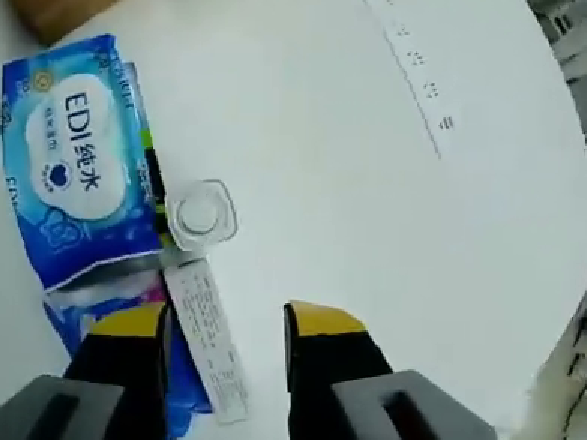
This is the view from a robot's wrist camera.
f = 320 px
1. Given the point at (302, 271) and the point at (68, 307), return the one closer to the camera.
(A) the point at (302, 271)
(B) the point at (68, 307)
(B)
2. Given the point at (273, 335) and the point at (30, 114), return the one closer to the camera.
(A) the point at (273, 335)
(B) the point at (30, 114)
(B)
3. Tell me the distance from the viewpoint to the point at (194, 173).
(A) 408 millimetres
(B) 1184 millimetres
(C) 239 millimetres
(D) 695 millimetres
(C)
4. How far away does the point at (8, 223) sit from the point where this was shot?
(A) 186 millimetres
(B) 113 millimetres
(A)
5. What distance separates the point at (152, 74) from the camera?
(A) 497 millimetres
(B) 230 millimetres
(B)
